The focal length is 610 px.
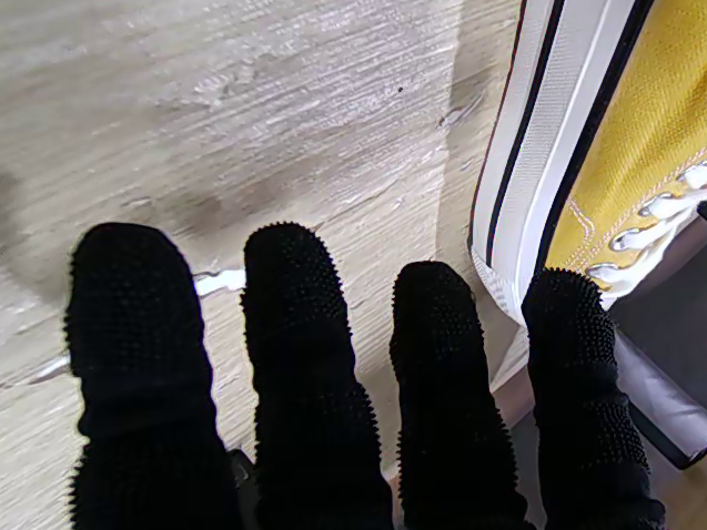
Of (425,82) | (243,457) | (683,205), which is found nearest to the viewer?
(425,82)

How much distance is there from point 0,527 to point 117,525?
0.354ft

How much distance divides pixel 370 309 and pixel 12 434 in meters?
0.117

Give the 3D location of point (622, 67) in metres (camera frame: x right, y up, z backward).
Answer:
(0.062, 0.046, -0.136)

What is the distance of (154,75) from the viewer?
10.4cm

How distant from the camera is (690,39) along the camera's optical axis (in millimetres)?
122

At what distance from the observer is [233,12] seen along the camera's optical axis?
0.105 m

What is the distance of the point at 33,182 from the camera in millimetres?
104

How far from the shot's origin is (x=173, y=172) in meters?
0.120

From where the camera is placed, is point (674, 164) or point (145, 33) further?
point (674, 164)

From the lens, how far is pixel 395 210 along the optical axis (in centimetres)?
18.5

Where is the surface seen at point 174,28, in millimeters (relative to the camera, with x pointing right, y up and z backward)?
(-26, 36, -100)

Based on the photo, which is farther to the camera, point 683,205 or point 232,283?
point 683,205

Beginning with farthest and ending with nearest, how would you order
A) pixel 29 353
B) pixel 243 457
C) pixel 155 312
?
pixel 243 457 → pixel 29 353 → pixel 155 312

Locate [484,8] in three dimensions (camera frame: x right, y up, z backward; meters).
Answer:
(0.032, 0.061, -0.145)

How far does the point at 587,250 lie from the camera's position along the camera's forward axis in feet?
0.628

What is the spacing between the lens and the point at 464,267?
10.07 inches

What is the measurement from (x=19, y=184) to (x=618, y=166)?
0.133 meters

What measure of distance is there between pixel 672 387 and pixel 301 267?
509 millimetres

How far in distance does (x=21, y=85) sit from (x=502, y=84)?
0.406 ft

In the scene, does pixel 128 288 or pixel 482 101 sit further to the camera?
pixel 482 101

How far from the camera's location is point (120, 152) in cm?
11.0

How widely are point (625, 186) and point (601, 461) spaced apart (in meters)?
0.091
